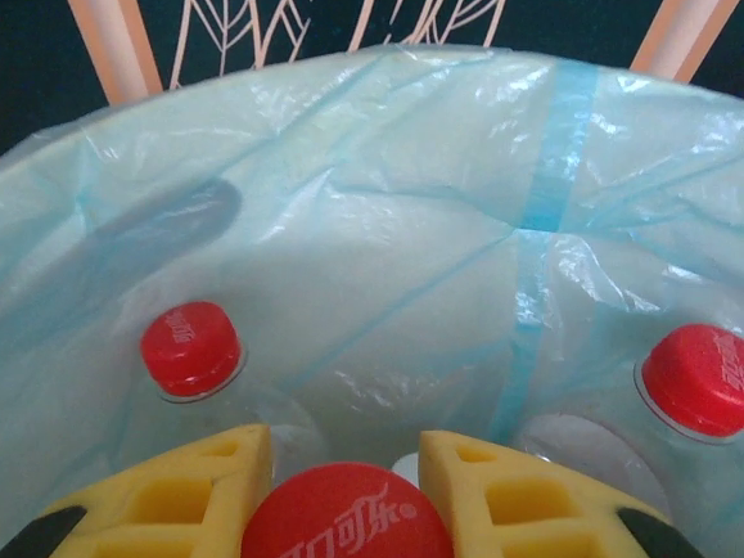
Tell me if the red-capped bottle seen at (199, 388) is further right than the fingers. Yes or no?
No.
How far ahead, along the approach direction, is the red-capped bottle seen at (199, 388) from the gripper fingers?
Something like 0.061 meters.
